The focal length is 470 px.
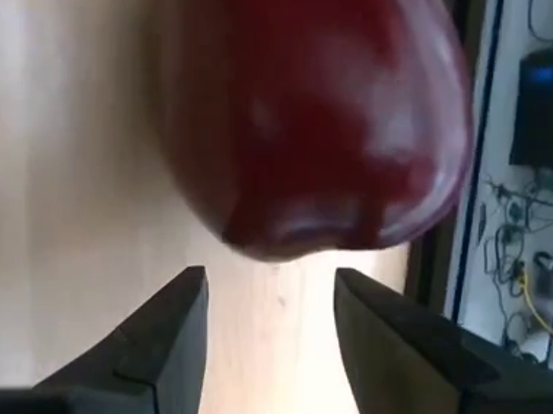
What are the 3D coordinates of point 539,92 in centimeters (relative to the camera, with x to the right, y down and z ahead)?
(105.4, -46.5, 202.9)

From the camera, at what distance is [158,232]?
0.439ft

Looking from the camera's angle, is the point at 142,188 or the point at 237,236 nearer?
the point at 237,236

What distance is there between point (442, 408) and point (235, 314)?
100 millimetres

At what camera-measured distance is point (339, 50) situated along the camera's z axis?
3.72 inches

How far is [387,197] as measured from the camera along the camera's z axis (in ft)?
0.329

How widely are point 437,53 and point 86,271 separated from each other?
3.88 inches

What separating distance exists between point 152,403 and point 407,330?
41 millimetres

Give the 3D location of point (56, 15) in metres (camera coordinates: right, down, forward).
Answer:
(-0.052, -0.045, 0.105)

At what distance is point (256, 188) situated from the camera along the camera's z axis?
0.326 ft

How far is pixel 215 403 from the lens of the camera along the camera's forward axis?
16.0 cm

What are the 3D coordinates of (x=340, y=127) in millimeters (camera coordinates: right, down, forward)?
(12, -16, 96)

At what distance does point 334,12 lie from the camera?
0.094 meters

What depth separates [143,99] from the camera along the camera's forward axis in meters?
0.124

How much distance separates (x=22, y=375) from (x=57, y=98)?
0.232 feet

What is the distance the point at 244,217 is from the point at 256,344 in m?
0.080

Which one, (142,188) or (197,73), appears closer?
(197,73)

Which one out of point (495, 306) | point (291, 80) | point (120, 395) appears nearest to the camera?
point (120, 395)

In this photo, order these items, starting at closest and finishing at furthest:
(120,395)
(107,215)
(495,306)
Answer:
(120,395)
(107,215)
(495,306)

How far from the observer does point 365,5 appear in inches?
3.72

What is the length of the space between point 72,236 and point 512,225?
2345 millimetres

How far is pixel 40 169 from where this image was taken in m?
0.109

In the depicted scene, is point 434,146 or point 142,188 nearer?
point 434,146
